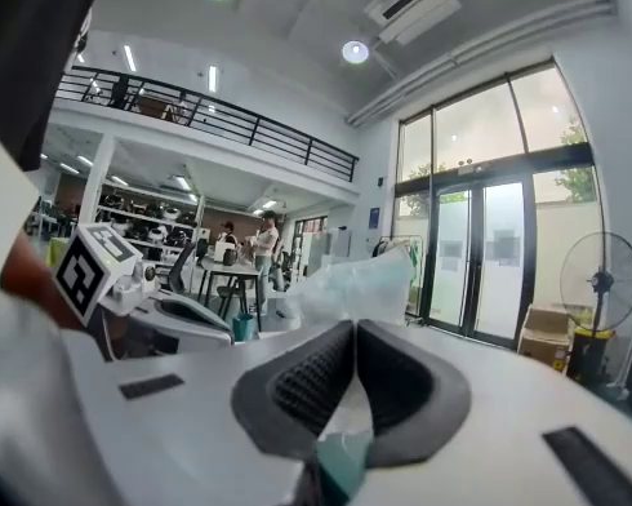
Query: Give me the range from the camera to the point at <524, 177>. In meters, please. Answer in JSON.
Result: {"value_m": 1.59}
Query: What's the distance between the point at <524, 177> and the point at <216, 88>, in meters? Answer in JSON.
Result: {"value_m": 7.58}
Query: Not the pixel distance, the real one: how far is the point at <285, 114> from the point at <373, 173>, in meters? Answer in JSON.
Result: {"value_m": 2.48}
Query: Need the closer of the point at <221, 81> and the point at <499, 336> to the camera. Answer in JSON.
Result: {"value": "point at <499, 336>"}
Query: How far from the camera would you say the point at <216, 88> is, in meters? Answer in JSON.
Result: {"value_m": 4.36}
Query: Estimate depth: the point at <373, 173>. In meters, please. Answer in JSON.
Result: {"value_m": 4.05}
